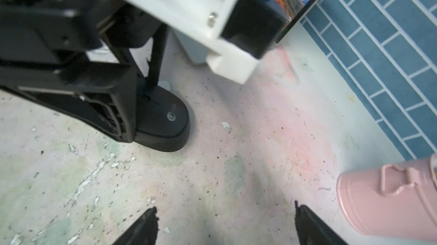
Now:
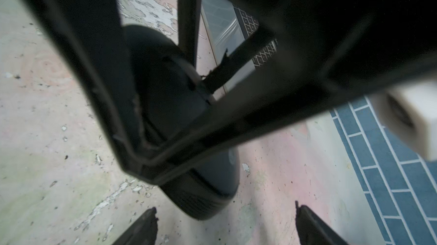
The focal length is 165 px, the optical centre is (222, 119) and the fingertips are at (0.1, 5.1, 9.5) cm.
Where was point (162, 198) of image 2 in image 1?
[141, 168]
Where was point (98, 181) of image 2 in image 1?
[76, 165]
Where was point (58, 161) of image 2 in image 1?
[36, 157]
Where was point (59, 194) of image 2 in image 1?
[43, 182]
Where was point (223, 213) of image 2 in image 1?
[208, 169]
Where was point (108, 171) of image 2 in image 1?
[84, 156]
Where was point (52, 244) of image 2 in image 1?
[48, 220]
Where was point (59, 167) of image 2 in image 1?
[37, 161]
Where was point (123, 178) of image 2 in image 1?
[99, 158]
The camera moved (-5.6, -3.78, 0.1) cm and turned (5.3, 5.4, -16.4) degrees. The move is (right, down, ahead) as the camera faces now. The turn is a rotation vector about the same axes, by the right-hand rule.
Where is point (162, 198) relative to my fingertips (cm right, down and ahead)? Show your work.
Match in image 1: (141, 168)
Lens distortion: small
Corrected for the turn = (141, 168) rotated by (-5.3, -5.4, 16.4) degrees = (104, 159)
Disparity in x = 104 − 162 = -58 px
Pixels from centre = 104 − 222 = -118 px
Depth = (focal length × move right − pixels from centre × move ahead) / disparity = (165 × (-5.6) − (-118) × 0.1) / (-58) = (-924 − (-11.8)) / (-58) = -912.2 / (-58) = 15.7 cm
Right of the camera ≈ -5.8 cm
Down from the camera ≈ 7.0 cm
Offset = (right, down, depth) − fingertips = (-5.8, 7.0, 15.7) − (0.1, 5.1, 9.5) = (-5.9, 1.9, 6.2) cm
Would closing now pinch that exact spot? no
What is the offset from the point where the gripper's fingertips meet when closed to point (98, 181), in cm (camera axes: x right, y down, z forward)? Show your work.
Match in image 1: (76, 165)
Lens distortion: small
Corrected for the turn = (76, 165) rotated by (-5.3, -5.4, 16.4) degrees = (32, 136)
Disparity in x = 32 − 98 = -66 px
Pixels from centre = 32 − 222 = -190 px
Depth = (focal length × move right − pixels from centre × move ahead) / disparity = (165 × (-5.6) − (-190) × 0.1) / (-66) = (-924 − (-19)) / (-66) = -905 / (-66) = 13.7 cm
Right of the camera ≈ -10.4 cm
Down from the camera ≈ 4.8 cm
Offset = (right, down, depth) − fingertips = (-10.4, 4.8, 13.7) − (0.1, 5.1, 9.5) = (-10.5, -0.3, 4.2) cm
Would closing now pinch that exact spot? no
